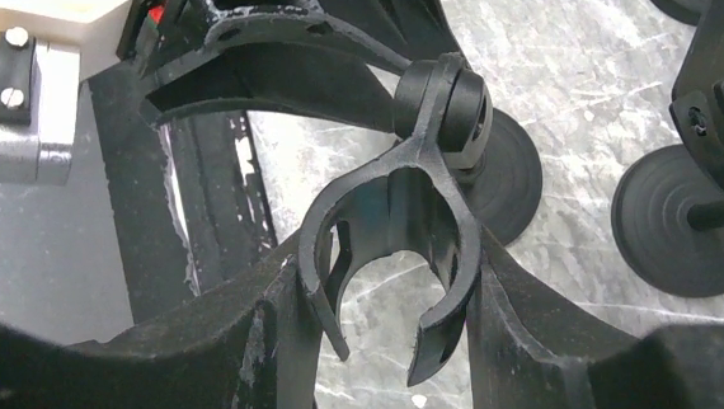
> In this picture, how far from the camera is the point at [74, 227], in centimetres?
45.9 centimetres
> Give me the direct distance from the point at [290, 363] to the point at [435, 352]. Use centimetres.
3.3 centimetres
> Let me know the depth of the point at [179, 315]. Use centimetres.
8.8 centimetres
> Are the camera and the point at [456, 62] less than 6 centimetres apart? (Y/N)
N
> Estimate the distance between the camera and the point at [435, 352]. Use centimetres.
11.8 centimetres
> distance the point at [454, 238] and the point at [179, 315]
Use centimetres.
5.5 centimetres
